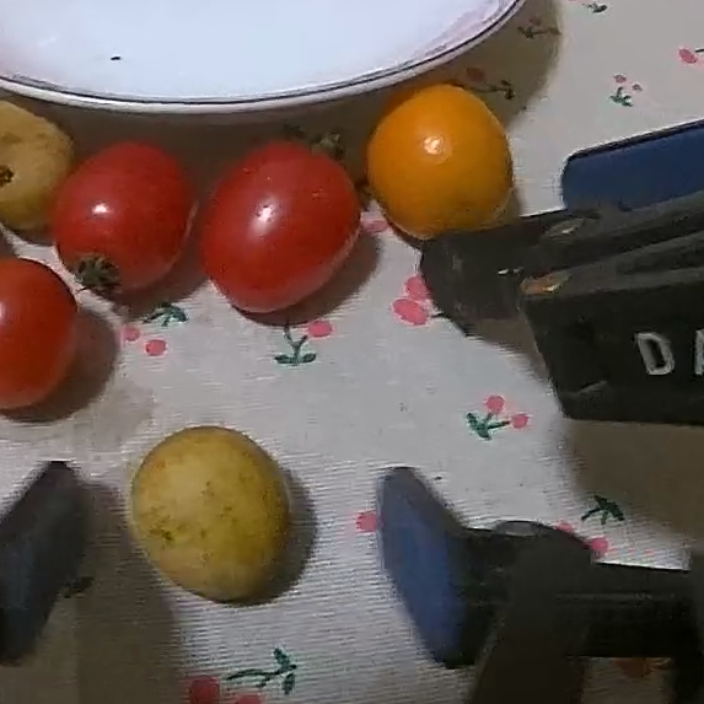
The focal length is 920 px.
Operator: Taking depth into account, what's the distance between the white flowered plate at (215, 52) and the lone yellow fruit at (209, 509)? Report lengths in metres.
Robot: Approximately 0.130 m.
Operator: Give your best guess for how wide the lone yellow fruit is. Report lengths in metres.
Robot: Approximately 0.028 m.
Operator: How far does the lone yellow fruit lie from the point of view of this shot? Report lengths in metres.
Robot: Approximately 0.147 m.
Operator: How far off is the white flowered plate from whoever took this picture? Report lengths in metres.
Robot: Approximately 0.235 m.
